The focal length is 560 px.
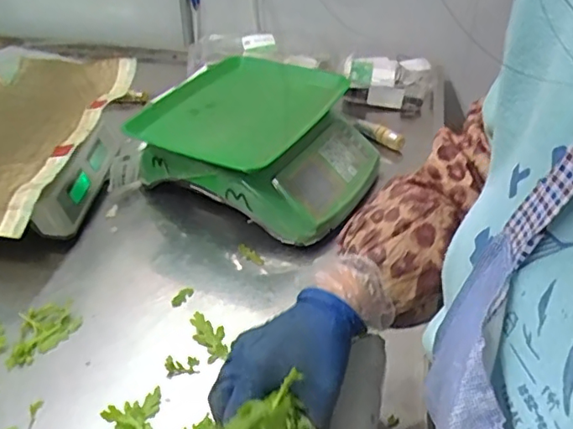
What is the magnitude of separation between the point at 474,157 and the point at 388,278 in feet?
0.39

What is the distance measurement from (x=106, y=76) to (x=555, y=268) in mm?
775

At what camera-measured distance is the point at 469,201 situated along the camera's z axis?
1.391 feet

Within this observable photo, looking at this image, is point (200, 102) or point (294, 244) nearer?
point (294, 244)

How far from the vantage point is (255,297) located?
0.64 meters

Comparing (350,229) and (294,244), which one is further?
(294,244)

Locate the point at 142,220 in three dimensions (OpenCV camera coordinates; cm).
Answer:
(-19.7, 0.9, 76.2)

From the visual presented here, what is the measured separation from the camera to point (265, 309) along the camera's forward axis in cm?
64.4

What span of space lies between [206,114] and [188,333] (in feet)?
1.11

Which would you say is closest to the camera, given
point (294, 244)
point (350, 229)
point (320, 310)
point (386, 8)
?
point (320, 310)

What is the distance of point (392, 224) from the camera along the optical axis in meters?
0.42

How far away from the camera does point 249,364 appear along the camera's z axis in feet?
1.26

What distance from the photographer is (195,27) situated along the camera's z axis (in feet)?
3.54

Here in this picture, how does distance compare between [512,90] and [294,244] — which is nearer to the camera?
[512,90]

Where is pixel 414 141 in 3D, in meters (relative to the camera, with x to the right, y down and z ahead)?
(0.224, -0.128, 0.976)

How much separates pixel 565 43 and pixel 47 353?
0.54 metres

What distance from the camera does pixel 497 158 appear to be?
330 mm

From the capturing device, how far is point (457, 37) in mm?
1378

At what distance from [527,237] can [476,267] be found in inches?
1.94

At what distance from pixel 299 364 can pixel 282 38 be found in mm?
734

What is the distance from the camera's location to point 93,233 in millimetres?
732

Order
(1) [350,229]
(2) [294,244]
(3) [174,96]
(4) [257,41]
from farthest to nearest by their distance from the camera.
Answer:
(4) [257,41] → (3) [174,96] → (2) [294,244] → (1) [350,229]

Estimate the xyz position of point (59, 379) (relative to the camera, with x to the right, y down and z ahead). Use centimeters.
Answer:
(-22.3, 16.2, 55.1)
